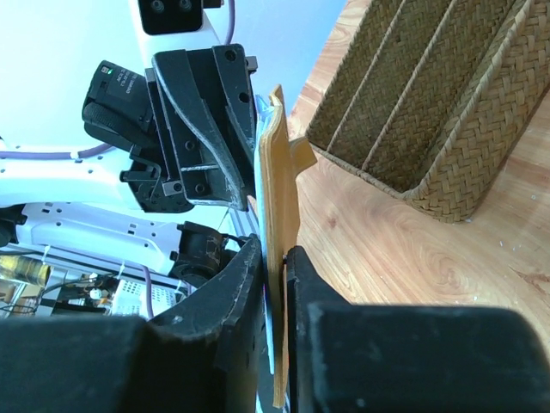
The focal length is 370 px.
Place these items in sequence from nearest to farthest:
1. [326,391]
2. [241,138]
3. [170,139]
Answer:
[326,391]
[241,138]
[170,139]

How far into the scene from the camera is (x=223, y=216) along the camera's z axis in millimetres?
901

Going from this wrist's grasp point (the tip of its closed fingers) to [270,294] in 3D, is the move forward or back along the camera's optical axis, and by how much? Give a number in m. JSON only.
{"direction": "back", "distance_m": 0.028}

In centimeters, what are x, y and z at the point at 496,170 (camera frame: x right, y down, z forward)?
(17.7, -2.9, 28.6)

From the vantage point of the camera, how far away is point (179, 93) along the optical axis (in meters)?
0.234

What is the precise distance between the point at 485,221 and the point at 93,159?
376 millimetres

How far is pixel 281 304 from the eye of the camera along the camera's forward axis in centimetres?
12.3

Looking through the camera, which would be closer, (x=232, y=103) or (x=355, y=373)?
(x=355, y=373)

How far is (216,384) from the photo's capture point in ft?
0.203

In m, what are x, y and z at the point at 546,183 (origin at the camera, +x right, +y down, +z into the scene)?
(0.194, -0.016, 0.253)

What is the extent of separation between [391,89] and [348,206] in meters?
0.148

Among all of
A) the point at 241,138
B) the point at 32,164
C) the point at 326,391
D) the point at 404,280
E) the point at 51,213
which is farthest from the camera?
the point at 51,213

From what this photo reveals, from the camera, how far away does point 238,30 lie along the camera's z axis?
726 mm

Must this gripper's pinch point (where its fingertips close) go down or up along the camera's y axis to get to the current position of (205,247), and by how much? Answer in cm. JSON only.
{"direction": "down", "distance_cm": 4.3}

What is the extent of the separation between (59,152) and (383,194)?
0.352 m

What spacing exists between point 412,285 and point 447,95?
0.182 metres

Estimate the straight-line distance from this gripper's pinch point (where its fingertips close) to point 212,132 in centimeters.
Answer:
10.1

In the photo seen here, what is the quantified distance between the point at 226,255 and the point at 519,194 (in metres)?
0.411

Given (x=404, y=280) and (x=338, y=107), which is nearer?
(x=404, y=280)

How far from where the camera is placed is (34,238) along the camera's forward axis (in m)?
0.480

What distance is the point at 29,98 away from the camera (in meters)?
0.693

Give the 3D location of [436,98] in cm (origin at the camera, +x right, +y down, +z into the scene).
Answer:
(15.3, -10.2, 34.1)

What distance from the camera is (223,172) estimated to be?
238 millimetres

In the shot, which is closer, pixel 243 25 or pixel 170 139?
pixel 170 139

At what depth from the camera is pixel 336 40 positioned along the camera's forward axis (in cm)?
67.3

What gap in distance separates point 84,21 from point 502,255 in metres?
0.743

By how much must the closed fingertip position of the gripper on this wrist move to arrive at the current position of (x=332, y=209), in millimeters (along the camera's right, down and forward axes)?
(77, -13, 343)
